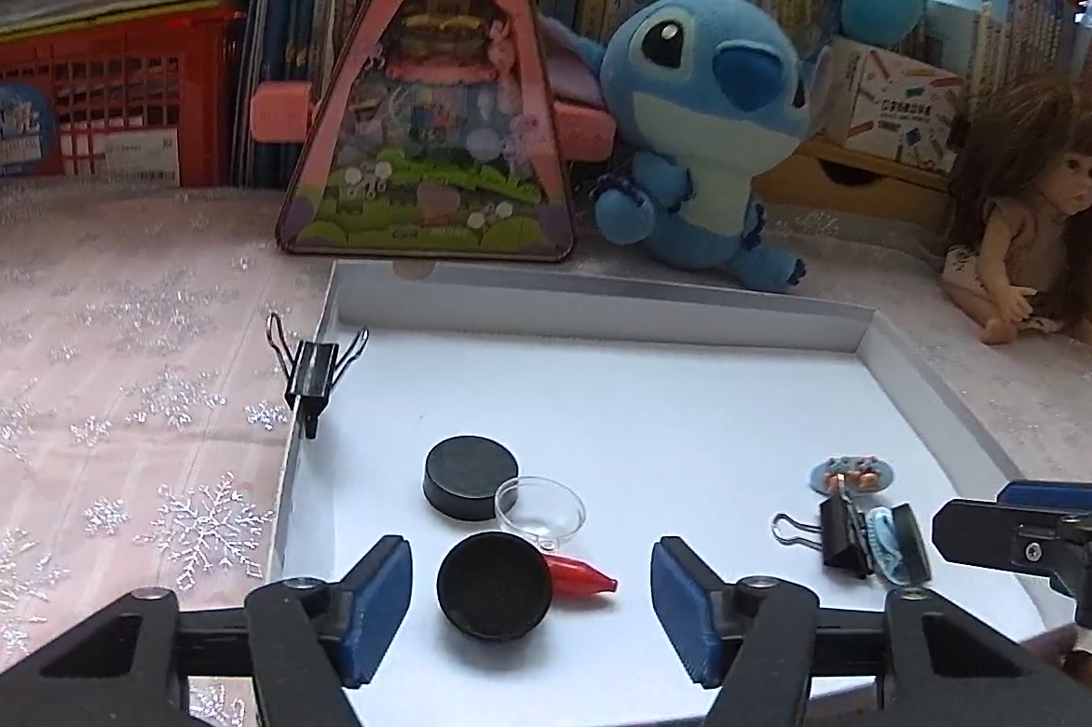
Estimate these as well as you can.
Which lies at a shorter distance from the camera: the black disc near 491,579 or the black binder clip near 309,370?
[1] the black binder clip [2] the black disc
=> 2
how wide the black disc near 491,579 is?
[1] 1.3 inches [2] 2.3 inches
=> 1
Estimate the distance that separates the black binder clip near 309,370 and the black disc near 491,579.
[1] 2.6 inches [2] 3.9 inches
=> 2
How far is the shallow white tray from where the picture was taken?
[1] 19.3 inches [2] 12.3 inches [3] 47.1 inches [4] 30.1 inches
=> 2
